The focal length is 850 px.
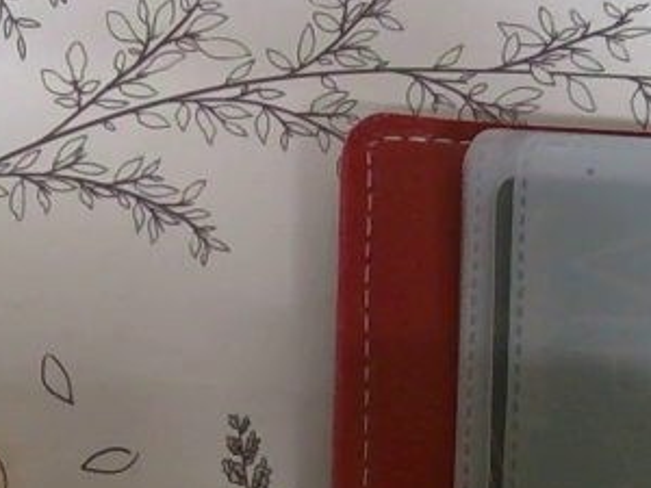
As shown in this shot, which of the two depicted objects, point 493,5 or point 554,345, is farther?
point 493,5

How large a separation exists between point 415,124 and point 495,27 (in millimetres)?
20

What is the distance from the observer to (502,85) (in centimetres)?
11.8

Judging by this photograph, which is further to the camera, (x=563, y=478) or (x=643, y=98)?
(x=643, y=98)

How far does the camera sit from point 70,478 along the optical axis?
0.328 feet

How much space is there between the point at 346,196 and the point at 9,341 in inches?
1.84

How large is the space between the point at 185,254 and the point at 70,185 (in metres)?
0.02

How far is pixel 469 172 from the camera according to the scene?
103mm

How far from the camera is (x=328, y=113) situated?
115 millimetres

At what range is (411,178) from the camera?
0.10 metres

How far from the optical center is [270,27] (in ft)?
0.39

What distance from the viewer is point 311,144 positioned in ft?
0.37

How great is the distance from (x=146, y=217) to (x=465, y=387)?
45mm

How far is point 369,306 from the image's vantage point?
10.2 cm

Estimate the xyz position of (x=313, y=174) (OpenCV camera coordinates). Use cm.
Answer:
(-0.2, -0.9, 11.3)

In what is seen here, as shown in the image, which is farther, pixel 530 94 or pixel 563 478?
pixel 530 94

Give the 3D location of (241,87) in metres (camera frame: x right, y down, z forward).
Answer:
(-0.011, -0.021, 0.115)

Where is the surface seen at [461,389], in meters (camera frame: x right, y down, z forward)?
(0.015, 0.017, 0.099)

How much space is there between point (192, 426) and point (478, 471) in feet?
0.11

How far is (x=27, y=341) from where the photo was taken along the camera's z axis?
104 mm

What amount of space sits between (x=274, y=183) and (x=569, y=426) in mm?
47
